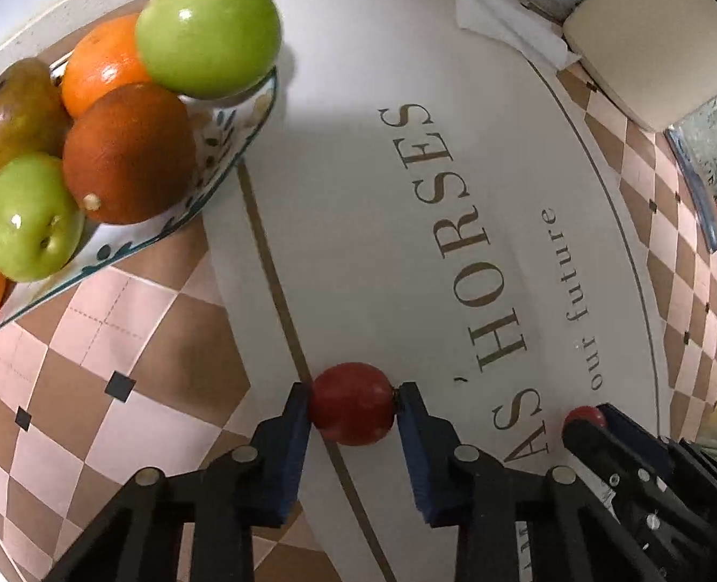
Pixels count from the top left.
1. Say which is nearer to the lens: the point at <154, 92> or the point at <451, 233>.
the point at <154, 92>
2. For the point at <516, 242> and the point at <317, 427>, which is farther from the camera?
the point at <516, 242>
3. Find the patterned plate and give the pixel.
<221, 155>
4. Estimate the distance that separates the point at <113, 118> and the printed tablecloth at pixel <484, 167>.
17.0 centimetres
